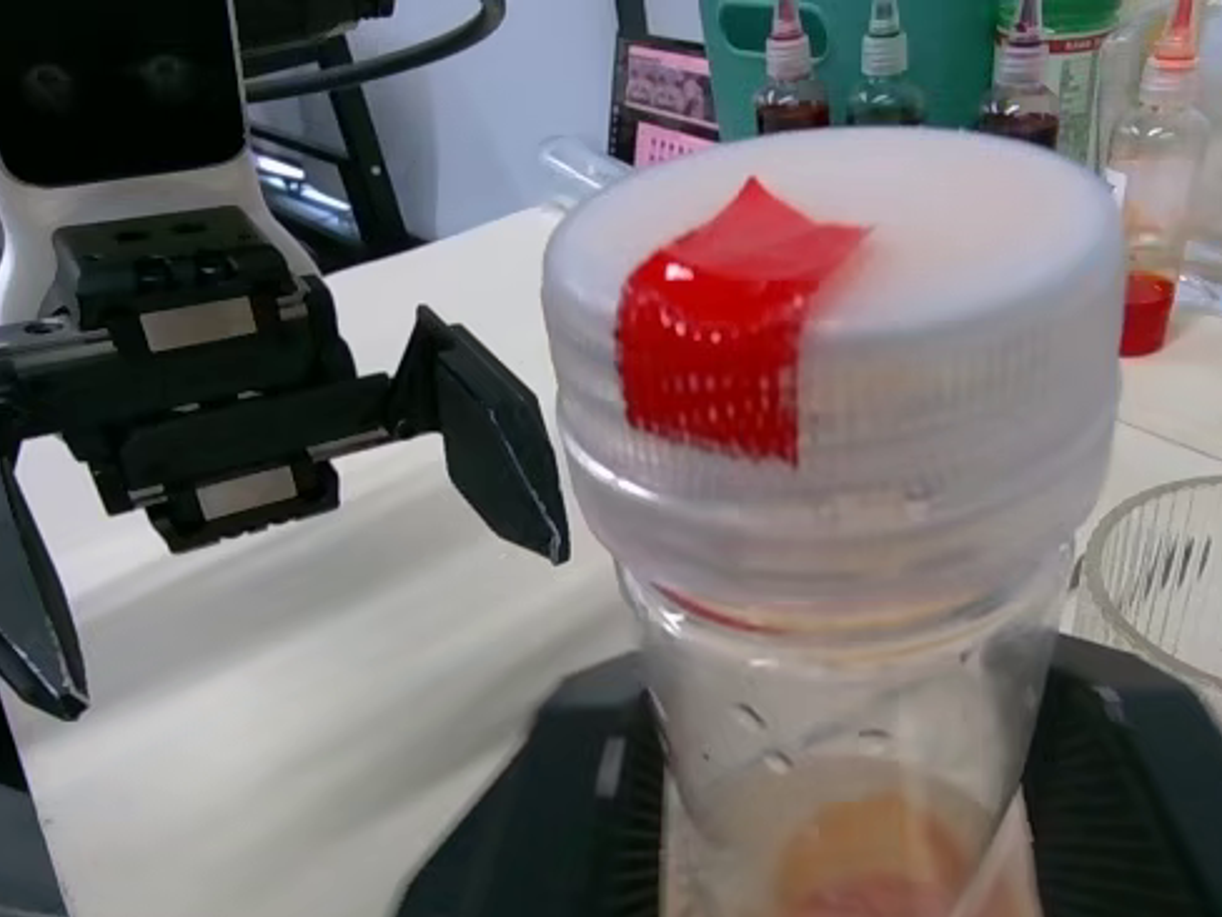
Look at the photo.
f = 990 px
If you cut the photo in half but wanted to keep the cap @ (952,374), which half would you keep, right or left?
Right
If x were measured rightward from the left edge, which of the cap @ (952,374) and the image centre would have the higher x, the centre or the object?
The object
